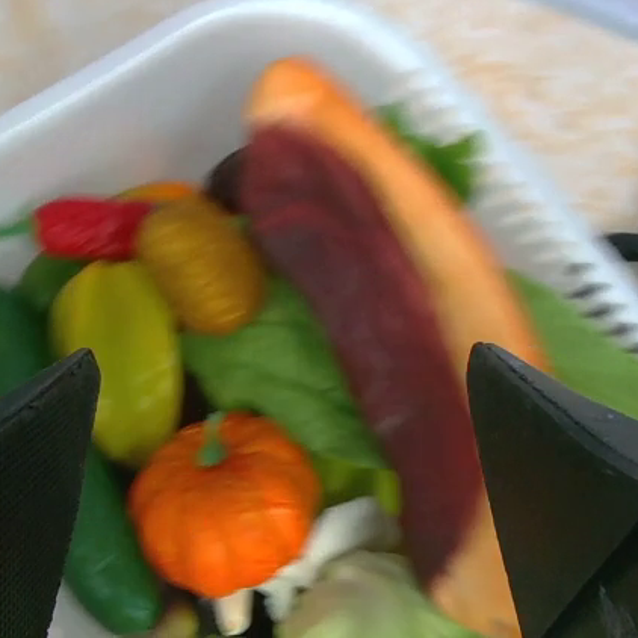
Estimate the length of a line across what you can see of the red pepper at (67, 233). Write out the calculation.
Real size: about 2.7 cm
Opposite edges: (66, 258), (70, 199)
Size in pixels = sqrt((70 - 66)^2 + (258 - 199)^2) = 59 px
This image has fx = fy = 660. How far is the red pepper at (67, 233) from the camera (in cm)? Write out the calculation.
Distance from the camera = focal length * real size / size in pixels = 660 * 2.7 / 59 = 30.2 cm
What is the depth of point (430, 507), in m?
0.25
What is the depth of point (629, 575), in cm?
7.9
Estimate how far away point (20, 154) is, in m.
0.27
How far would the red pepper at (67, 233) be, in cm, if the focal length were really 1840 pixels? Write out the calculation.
Distance from the camera = focal length * real size / size in pixels = 1840 * 2.7 / 59 = 84.2 cm
